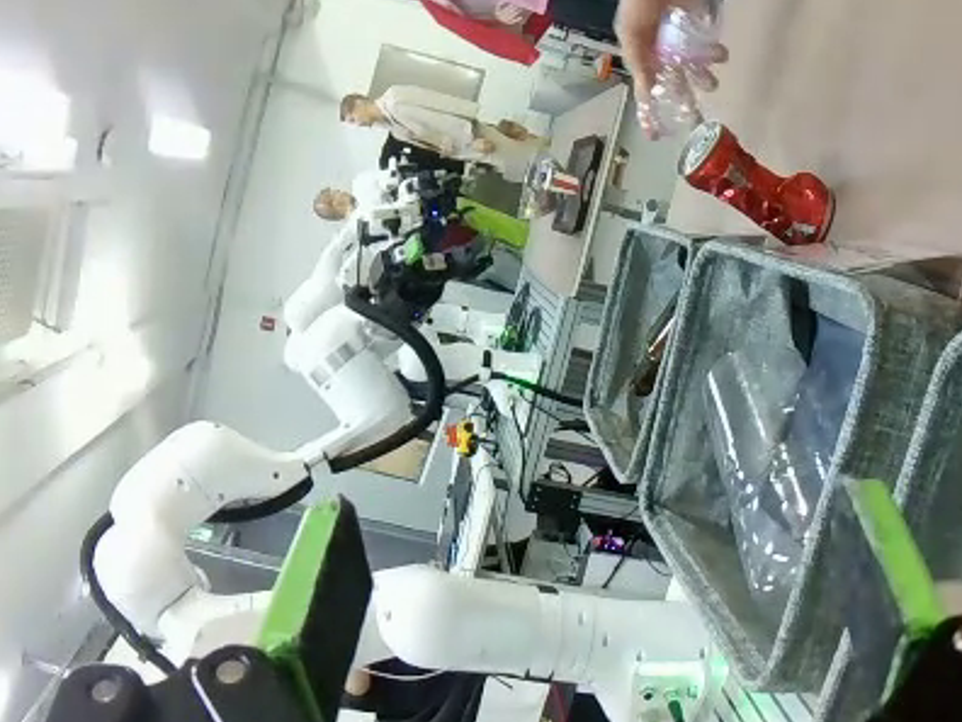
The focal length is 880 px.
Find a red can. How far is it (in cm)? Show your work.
Location: (793, 207)
Opposite edges: (687, 147), (829, 225)
Size in pixels = √((829 − 687)² + (225 − 147)²) = 162 px
True size ≈ 12.8 cm
Depth = focal length × true size ÷ size in pixels = 880 × 12.8 ÷ 162 = 69.5 cm
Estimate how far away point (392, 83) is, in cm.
568.3
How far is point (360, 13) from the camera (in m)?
5.660
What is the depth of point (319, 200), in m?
5.305
